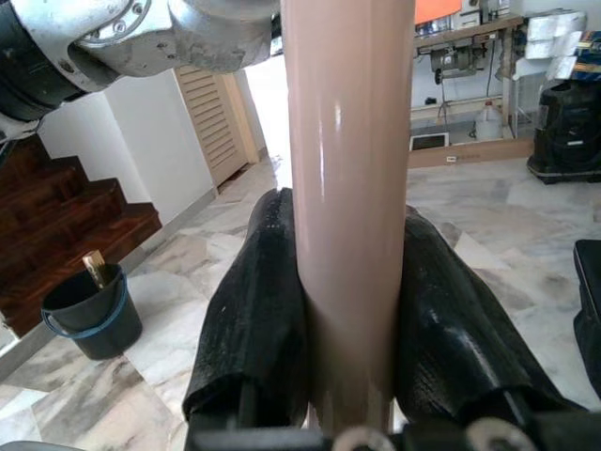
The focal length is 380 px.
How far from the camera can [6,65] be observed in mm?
189

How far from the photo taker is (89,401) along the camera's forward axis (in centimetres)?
119.6

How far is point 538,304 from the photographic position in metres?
1.064

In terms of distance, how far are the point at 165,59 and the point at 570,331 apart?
1146mm

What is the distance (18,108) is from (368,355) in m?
0.236

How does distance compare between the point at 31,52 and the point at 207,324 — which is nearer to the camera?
the point at 207,324

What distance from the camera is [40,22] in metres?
0.175

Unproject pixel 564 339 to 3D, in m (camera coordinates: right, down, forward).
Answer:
(0.667, 0.293, 0.957)

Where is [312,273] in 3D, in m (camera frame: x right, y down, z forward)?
(0.002, 0.008, 0.060)

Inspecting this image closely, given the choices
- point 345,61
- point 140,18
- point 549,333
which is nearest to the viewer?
point 345,61

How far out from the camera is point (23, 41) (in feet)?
0.600

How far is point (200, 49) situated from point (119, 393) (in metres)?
1.301

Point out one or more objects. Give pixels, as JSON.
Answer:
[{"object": "dark bucket", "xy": [90, 315]}]

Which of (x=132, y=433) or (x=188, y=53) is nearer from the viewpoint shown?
(x=188, y=53)

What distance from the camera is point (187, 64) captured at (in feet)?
0.676

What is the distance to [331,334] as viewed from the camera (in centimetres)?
6.2

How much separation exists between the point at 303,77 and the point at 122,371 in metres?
1.465

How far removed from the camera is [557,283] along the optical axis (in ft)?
3.646
